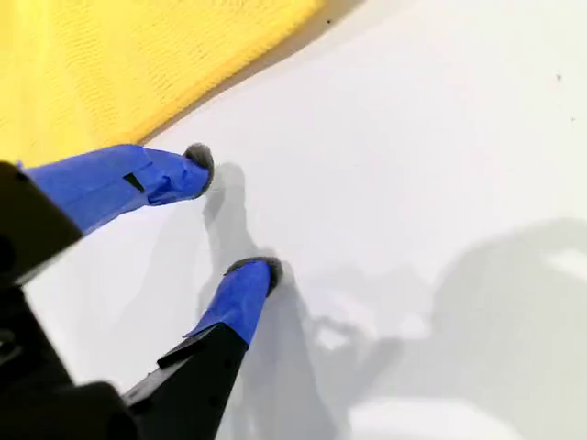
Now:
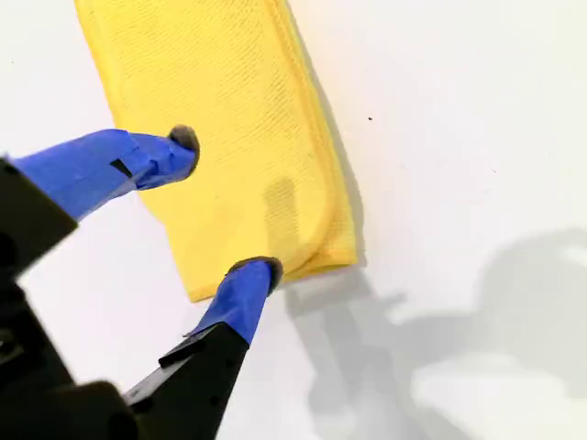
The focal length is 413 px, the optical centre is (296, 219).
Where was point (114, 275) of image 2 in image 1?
out of view
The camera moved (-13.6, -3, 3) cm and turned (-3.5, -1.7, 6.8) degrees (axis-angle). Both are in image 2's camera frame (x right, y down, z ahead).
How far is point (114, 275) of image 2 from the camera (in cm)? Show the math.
In image 1: out of view, so can't triangulate
Estimated depth ≈ 23.7 cm
